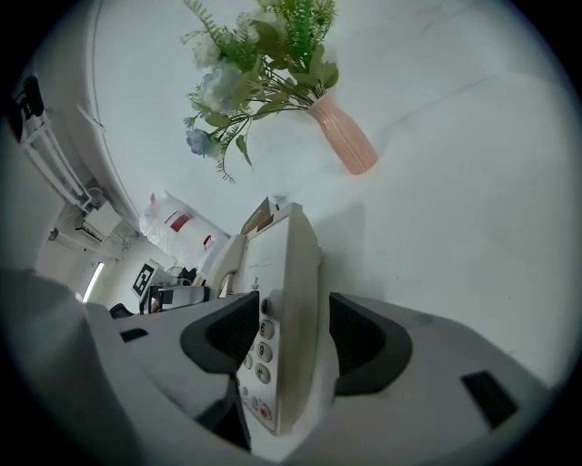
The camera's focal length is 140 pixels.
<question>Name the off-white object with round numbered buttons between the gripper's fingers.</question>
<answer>A telephone.</answer>
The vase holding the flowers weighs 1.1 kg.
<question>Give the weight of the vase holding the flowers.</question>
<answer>1.1 kg</answer>
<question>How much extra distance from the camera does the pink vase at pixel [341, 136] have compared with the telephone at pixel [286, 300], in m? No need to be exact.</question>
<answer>Approximately 0.08 m.</answer>
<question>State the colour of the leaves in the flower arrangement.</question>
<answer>The leaves are green.</answer>
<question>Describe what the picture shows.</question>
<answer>A gripper with black fingertips is positioned around an off-white telephone on a white surface, with a vase of flowers and a white plastic bag nearby.</answer>
